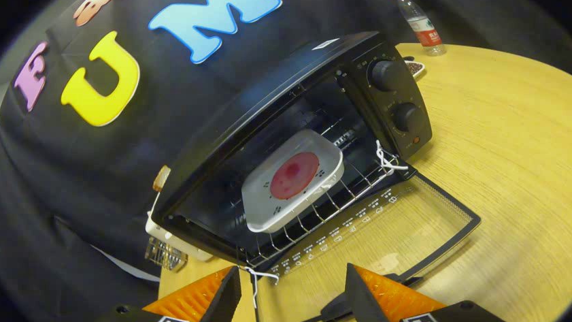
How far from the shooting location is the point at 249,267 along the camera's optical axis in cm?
26.1

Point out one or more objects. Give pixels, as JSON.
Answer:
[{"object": "toaster oven", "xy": [290, 135]}, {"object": "food", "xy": [294, 175]}, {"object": "table", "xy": [534, 155]}]

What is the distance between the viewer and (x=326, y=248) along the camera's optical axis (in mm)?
248

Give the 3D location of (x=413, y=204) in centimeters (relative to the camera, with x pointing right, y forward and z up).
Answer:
(14.5, 21.9, -5.3)

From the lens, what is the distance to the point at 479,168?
19.0cm

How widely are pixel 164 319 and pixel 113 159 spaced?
752mm

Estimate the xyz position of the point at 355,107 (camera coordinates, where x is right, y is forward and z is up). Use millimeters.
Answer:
(69, 213, 64)

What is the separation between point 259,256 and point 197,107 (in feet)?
1.714

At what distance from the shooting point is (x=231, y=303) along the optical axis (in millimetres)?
106

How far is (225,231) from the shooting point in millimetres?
270

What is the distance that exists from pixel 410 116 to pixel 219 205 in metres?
0.283

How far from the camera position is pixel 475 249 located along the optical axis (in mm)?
138

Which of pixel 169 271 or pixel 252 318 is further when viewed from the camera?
pixel 169 271

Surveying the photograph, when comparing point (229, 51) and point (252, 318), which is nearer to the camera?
point (252, 318)

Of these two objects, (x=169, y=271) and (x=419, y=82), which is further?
(x=169, y=271)

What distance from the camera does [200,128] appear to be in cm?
62.5

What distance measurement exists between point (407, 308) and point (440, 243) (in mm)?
137

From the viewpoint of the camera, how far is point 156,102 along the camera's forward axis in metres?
0.569
